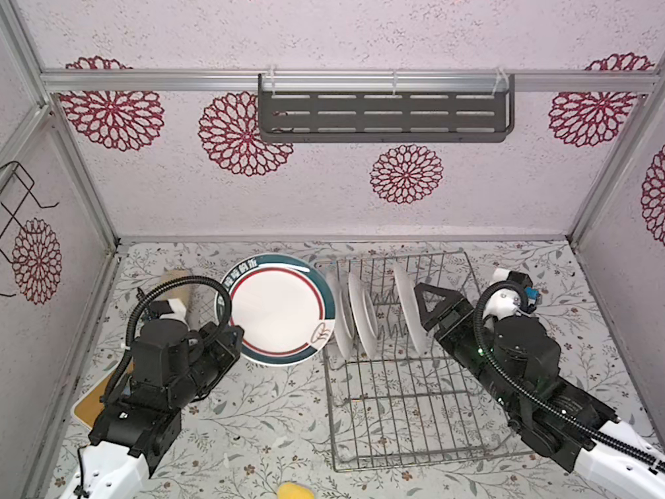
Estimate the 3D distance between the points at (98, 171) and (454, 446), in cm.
95.1
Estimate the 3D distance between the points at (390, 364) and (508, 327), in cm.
46.5
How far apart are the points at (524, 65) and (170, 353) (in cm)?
84.0
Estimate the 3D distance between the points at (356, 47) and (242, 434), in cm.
75.0
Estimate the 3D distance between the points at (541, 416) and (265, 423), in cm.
53.5
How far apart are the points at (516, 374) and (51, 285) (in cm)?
91.6
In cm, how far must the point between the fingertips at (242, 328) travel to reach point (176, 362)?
20.4
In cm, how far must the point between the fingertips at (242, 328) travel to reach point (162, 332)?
20.5
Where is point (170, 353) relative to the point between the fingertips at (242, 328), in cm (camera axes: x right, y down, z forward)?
-5.1, 1.2, -20.7
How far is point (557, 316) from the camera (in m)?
1.092
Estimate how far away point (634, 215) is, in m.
1.072
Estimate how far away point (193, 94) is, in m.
0.983
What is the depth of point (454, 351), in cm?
65.5
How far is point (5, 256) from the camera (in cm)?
79.2
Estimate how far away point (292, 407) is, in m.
0.953
